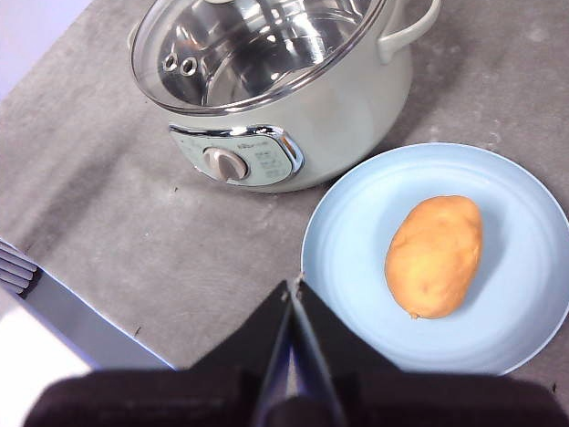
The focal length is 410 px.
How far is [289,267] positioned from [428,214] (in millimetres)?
139

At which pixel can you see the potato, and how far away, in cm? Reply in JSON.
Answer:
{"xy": [435, 255], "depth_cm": 27.9}

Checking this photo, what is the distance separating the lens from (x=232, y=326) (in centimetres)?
37.3

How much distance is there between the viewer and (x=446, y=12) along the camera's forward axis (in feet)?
1.526

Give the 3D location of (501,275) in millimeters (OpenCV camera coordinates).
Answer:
(165, 47, 311)

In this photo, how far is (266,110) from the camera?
1.016 ft

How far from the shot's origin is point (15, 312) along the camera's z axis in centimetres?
47.4

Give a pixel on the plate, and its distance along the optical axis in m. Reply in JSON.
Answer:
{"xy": [358, 240], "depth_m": 0.365}

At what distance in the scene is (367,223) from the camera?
14.56 inches

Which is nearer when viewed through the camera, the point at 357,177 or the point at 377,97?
the point at 377,97

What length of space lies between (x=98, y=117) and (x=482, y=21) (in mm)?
515

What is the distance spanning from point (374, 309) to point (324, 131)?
0.494ft

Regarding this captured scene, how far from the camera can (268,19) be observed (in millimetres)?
455

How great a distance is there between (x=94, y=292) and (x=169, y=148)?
19.0cm

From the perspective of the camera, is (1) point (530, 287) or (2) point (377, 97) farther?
(2) point (377, 97)

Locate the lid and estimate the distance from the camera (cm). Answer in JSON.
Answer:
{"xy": [258, 44], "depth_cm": 46.7}

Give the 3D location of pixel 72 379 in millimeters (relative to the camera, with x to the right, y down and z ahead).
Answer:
(-29, 23, 57)

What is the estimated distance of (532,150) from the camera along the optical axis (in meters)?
0.353

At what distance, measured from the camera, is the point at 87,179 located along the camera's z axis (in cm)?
54.6

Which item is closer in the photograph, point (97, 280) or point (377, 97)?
point (377, 97)
